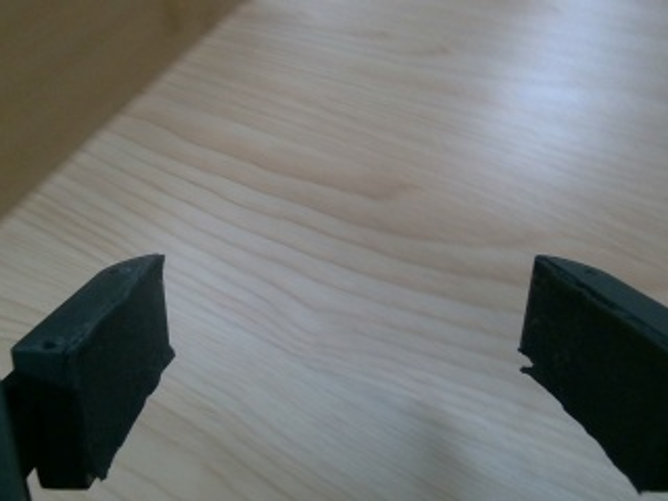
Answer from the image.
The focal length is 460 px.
- What's the distance to the point at (x=654, y=383) from the camera position?
- 0.067 meters
- From the point at (x=13, y=406), how far is the point at (x=468, y=422)?
- 0.114 meters
- What is the depth value of the point at (x=472, y=63)?
- 0.227 meters
